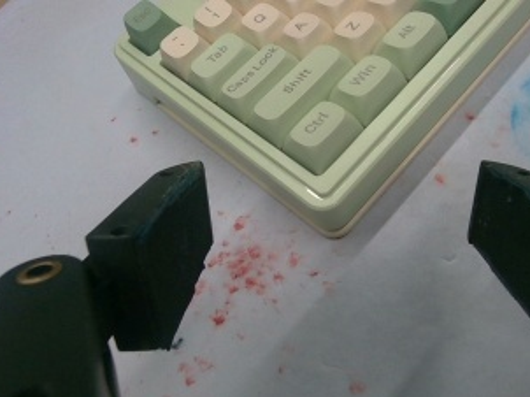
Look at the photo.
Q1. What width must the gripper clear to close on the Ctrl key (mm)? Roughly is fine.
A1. 21 millimetres

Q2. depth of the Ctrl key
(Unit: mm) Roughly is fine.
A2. 122 millimetres

